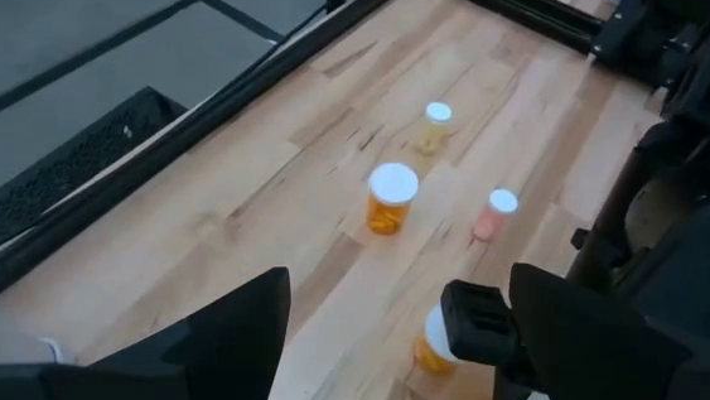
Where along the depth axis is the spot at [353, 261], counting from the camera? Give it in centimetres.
40.4
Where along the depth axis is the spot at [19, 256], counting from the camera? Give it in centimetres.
37.0
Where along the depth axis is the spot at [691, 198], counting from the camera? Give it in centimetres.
16.1
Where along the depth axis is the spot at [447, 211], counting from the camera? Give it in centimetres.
44.5
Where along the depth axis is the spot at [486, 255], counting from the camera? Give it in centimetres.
41.9
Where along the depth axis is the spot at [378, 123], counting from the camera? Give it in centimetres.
50.9
